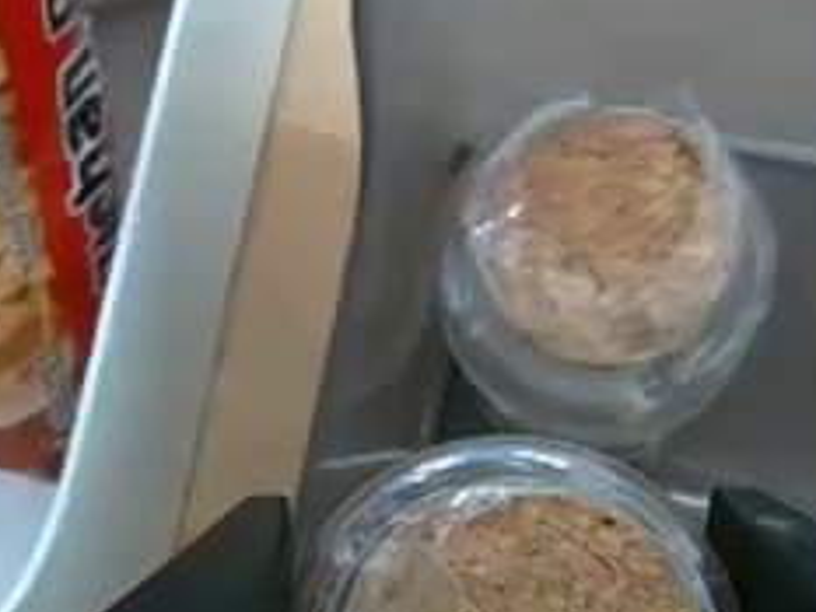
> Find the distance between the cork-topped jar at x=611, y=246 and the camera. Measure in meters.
It's 0.126m away.
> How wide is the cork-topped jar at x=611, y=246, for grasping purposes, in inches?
I'd say 1.5in.
